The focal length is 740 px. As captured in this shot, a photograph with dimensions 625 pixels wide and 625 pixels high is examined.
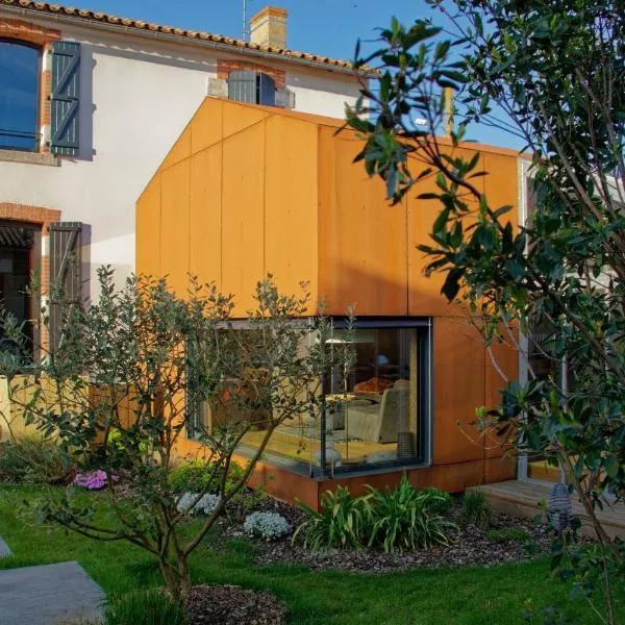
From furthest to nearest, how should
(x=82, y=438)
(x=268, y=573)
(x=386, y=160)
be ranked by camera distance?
(x=268, y=573)
(x=82, y=438)
(x=386, y=160)

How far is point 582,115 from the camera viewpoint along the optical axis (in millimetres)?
3455

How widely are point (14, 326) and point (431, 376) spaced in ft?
16.4

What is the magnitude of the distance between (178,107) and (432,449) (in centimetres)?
984

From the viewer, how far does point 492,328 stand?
12.2 ft

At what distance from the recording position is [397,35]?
193 cm

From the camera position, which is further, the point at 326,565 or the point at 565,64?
the point at 326,565

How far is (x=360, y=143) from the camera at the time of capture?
743 cm

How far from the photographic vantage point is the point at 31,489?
8.87 metres

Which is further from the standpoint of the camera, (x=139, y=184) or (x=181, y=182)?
(x=139, y=184)

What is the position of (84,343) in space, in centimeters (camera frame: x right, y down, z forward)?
(-131, 18, 426)

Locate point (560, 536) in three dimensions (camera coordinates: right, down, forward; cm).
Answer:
(93, 84, 279)

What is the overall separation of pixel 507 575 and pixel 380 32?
4960 millimetres

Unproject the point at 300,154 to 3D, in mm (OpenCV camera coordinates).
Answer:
(-124, -1633, 7691)

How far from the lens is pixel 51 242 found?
13.1 m

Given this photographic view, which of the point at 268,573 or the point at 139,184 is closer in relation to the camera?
the point at 268,573

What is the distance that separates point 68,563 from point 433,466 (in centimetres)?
385

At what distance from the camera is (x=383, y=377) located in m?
7.99

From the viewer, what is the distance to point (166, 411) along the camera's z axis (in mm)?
9422

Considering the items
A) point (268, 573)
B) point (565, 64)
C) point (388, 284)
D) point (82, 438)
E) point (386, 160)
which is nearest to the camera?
point (386, 160)

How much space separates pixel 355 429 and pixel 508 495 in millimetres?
1760

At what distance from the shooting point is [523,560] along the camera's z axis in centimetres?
628

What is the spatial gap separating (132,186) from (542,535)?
402 inches
